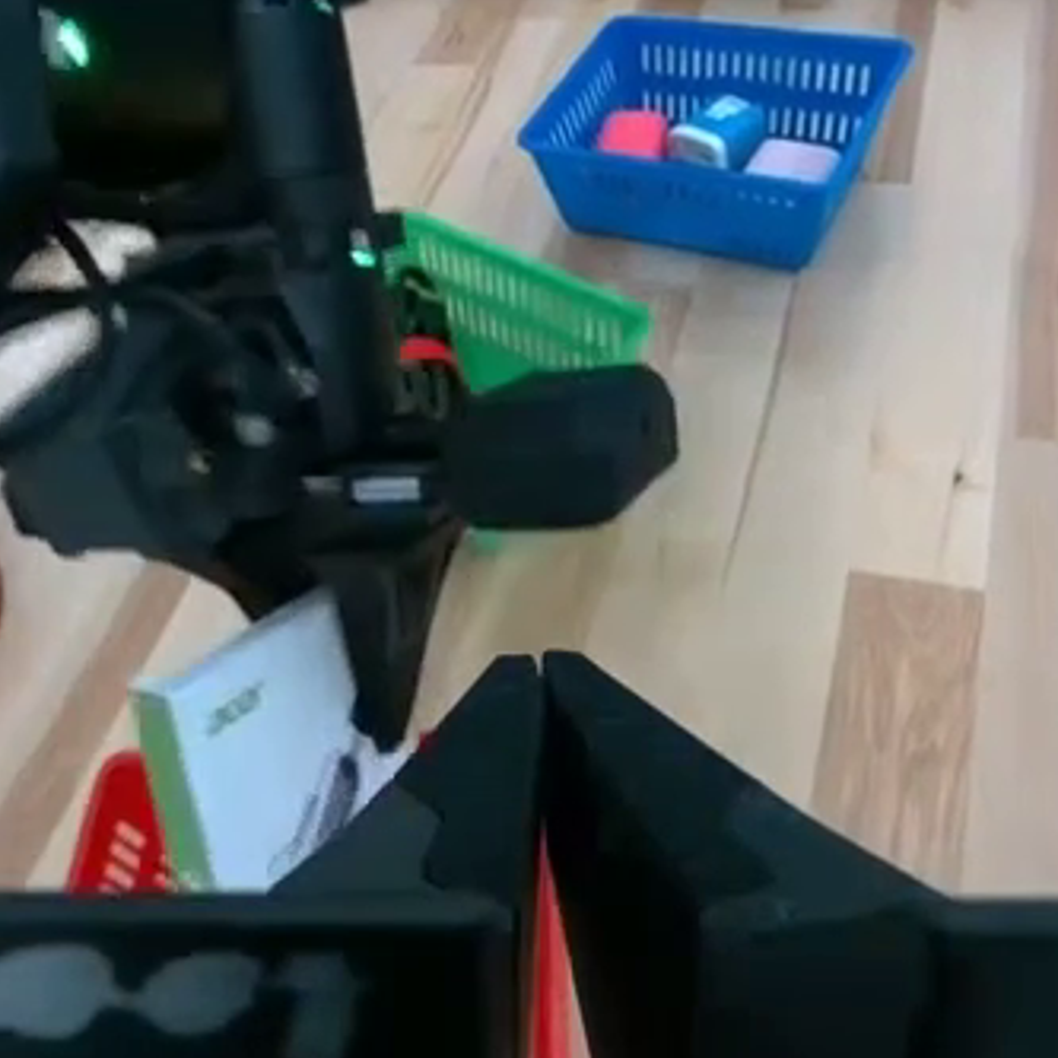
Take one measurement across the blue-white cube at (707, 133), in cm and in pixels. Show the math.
Real size: about 4.4 cm
Opposite edges: (671, 133), (760, 133)
Size in the image = 760 - 671 = 89 px
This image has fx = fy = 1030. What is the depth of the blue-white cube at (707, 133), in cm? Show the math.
Depth = focal length * real size / size in the image = 1030 * 4.4 / 89 = 50.9 cm
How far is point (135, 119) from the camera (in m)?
0.201
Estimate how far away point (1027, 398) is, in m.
0.412
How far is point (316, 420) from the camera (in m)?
0.242
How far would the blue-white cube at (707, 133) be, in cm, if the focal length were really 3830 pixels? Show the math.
Depth = focal length * real size / size in the image = 3830 * 4.4 / 89 = 189.3 cm
